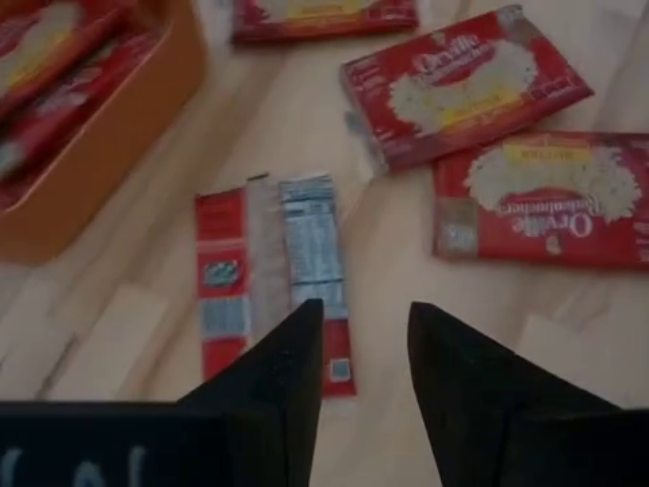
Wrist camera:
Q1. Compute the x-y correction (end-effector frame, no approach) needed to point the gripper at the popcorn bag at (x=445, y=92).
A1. Translate 7.5 centimetres to the right and 5.3 centimetres up.

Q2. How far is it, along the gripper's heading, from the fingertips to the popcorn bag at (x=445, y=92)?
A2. Approximately 25.9 centimetres.

